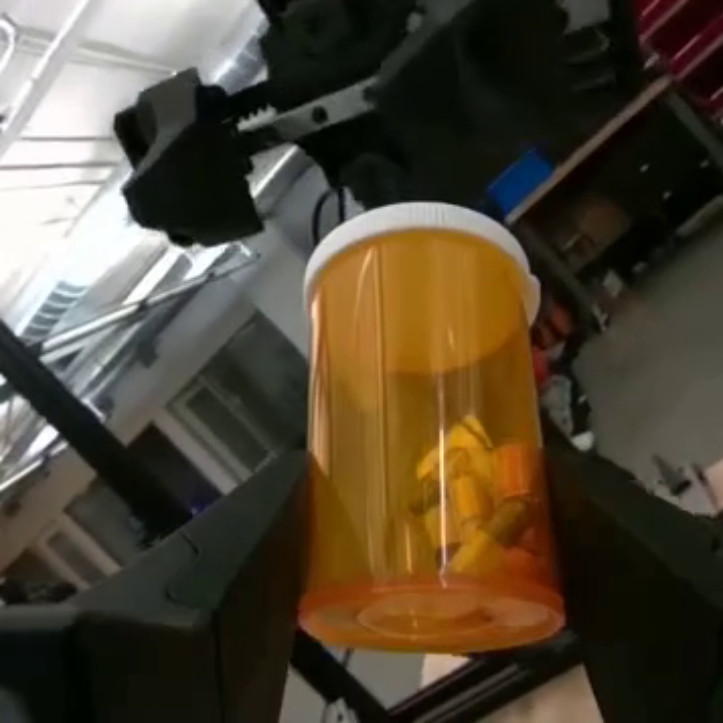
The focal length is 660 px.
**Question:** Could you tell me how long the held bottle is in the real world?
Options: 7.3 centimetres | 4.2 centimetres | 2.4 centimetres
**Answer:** 7.3 centimetres

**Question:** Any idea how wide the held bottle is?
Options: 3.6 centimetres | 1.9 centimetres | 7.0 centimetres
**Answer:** 3.6 centimetres

